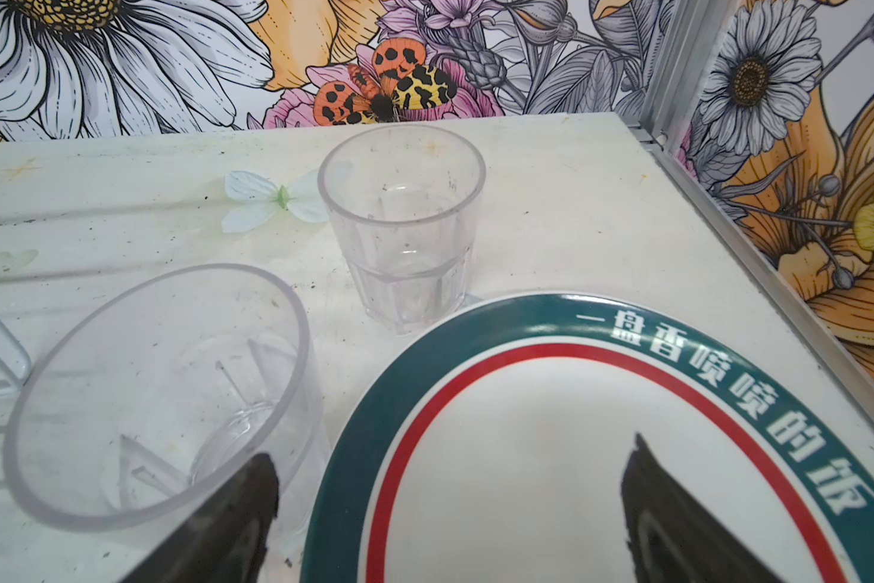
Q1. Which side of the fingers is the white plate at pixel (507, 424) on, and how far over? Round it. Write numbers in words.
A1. Right: three centimetres.

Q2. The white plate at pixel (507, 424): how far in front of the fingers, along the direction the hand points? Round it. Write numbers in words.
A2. Six centimetres.

